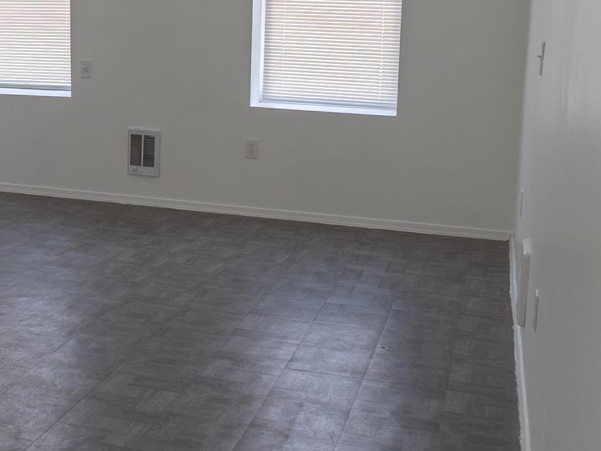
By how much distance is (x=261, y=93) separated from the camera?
5846mm

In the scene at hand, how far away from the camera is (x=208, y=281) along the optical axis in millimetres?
4575

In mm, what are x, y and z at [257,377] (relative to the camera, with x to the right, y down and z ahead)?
(-159, 535, 3470)

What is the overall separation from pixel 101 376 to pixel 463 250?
8.44 ft

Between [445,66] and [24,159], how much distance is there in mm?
2779

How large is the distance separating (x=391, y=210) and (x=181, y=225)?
1231 millimetres

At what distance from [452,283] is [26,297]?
6.63 ft

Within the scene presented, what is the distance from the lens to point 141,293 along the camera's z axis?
14.2 ft

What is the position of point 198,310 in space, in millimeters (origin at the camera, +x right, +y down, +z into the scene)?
(-446, 365, 4175)

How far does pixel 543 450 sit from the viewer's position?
236 cm

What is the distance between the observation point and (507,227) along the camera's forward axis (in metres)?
5.63

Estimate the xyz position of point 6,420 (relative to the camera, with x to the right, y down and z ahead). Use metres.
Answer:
(-0.92, 0.62, 2.98)

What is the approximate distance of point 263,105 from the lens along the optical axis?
5.79 meters

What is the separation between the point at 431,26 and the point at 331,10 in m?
0.59

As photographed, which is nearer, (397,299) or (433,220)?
(397,299)

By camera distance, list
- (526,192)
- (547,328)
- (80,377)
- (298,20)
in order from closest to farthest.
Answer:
(547,328) → (80,377) → (526,192) → (298,20)

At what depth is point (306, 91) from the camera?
579cm

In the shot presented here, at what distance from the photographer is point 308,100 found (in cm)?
579

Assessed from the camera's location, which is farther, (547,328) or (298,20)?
(298,20)

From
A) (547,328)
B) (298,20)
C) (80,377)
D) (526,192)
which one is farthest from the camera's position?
(298,20)

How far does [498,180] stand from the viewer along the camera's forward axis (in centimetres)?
556

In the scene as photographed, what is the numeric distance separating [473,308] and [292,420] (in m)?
1.52

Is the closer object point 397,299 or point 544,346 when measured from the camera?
point 544,346
